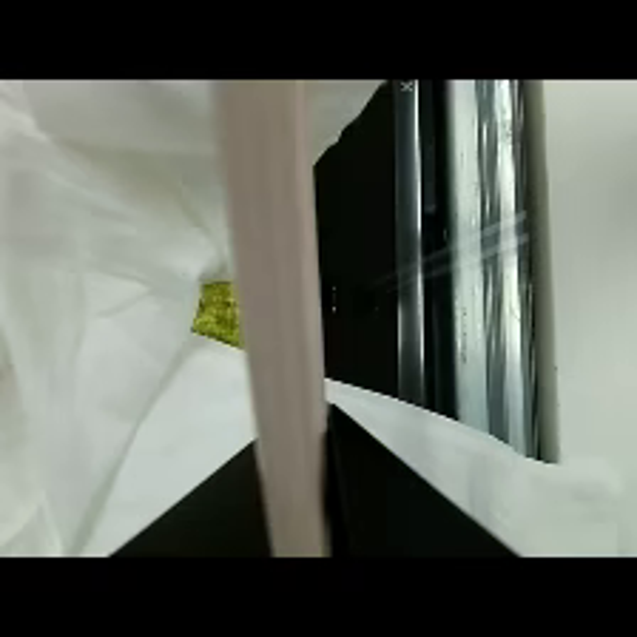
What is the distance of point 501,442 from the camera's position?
30.1 centimetres

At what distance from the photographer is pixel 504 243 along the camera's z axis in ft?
1.028

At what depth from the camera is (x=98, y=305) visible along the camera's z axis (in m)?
0.257

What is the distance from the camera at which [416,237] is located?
0.306 meters

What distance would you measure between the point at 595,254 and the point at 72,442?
24.5 cm

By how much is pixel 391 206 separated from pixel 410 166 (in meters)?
0.022

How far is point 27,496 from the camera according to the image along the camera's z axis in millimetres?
254

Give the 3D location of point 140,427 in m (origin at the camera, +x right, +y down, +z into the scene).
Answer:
(-0.061, 0.039, 0.269)

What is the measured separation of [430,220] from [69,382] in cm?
17.0

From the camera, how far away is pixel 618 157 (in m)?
0.326

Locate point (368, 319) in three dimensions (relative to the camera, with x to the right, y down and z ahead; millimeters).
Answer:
(31, -4, 297)

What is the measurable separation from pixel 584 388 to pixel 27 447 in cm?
23.7

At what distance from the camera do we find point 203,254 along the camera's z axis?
0.268 m

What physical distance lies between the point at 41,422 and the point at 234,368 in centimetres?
7.7

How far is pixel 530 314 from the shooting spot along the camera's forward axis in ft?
1.023

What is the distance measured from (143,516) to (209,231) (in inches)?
4.51

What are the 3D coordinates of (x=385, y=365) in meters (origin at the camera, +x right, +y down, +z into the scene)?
(0.038, 0.016, 0.297)

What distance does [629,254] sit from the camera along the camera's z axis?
1.051 feet
